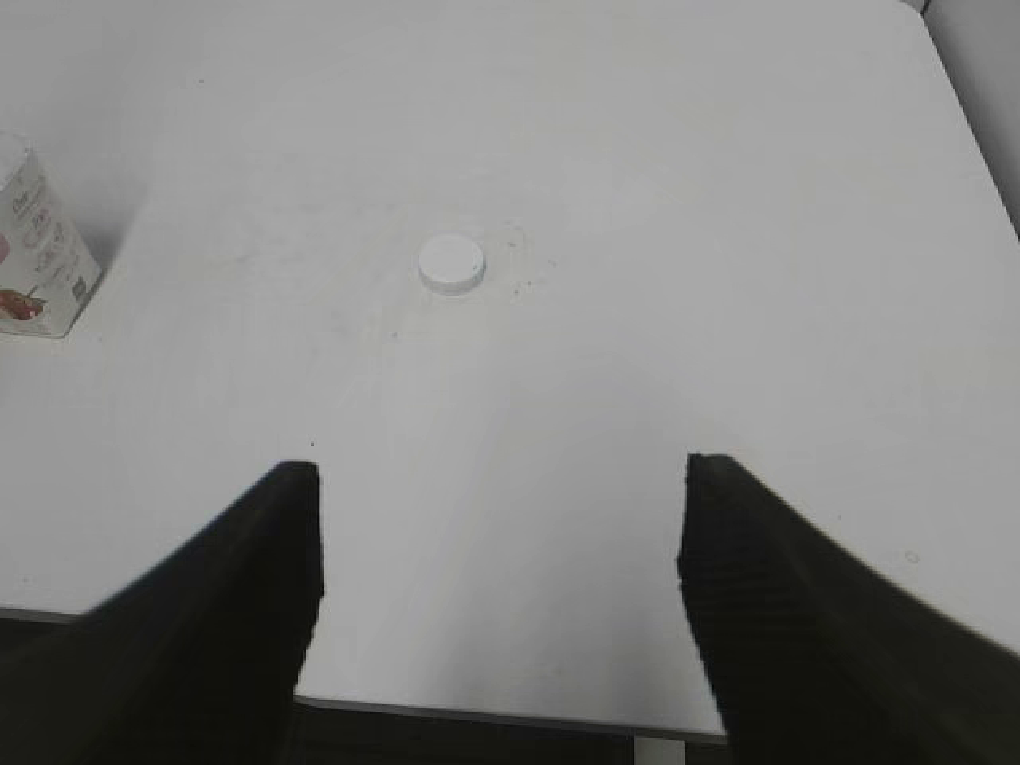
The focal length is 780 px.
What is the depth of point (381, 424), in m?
0.395
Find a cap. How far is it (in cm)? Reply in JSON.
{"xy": [451, 262], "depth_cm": 45.8}
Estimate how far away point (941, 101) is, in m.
0.575
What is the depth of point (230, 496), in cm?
36.9
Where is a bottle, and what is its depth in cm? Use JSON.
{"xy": [35, 249], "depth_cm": 38.9}
